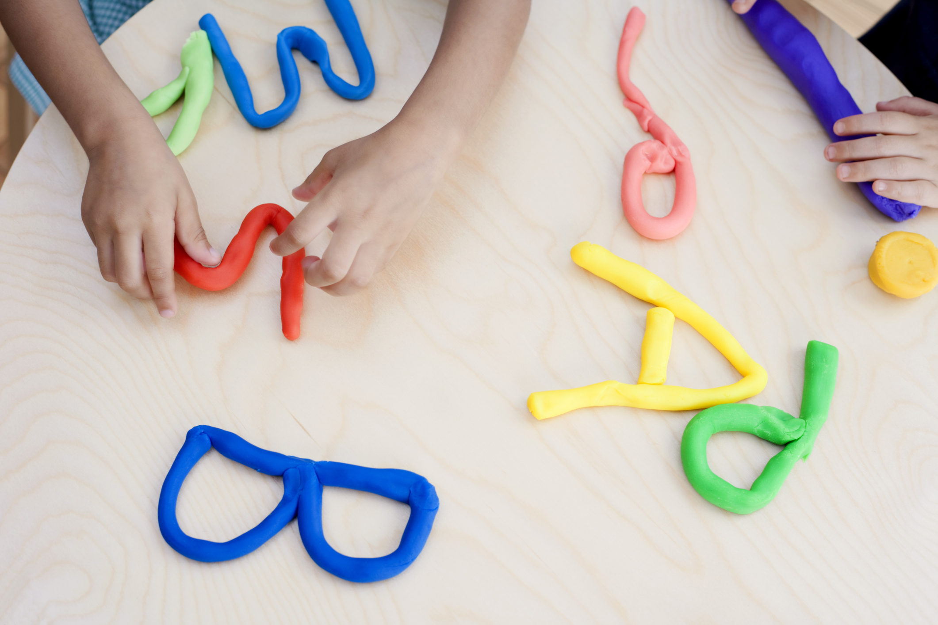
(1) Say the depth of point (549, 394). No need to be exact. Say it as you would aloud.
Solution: Four hundred fifty-seven millimetres.
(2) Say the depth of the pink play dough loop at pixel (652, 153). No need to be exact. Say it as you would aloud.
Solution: Five hundred fifty-one millimetres.
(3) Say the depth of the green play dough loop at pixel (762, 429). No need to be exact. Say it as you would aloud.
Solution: Four hundred fifty-eight millimetres.
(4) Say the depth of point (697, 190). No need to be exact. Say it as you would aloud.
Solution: Five hundred forty-eight millimetres.
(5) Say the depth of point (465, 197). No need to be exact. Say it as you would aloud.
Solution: Five hundred thirty-nine millimetres.
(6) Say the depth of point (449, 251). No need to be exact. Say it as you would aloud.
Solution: Five hundred nineteen millimetres.
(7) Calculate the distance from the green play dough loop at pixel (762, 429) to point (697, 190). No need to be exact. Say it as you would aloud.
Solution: One hundred seventy-four millimetres.
